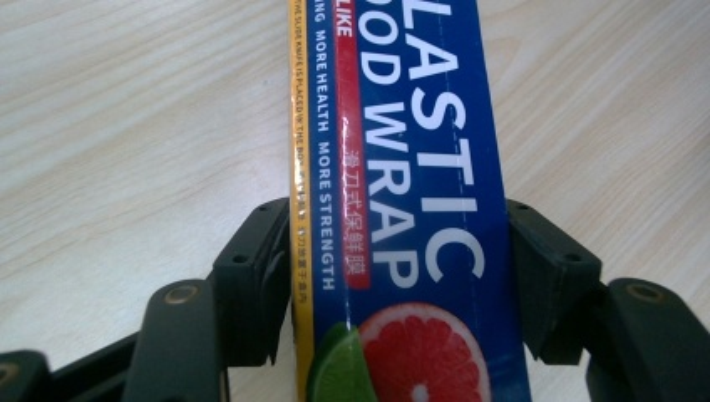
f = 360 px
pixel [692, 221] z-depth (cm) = 15.8
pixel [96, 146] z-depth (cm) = 12.3
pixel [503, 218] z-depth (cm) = 7.2
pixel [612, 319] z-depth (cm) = 6.1
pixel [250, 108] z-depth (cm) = 13.5
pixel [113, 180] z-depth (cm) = 12.2
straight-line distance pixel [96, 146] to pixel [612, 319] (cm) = 15.1
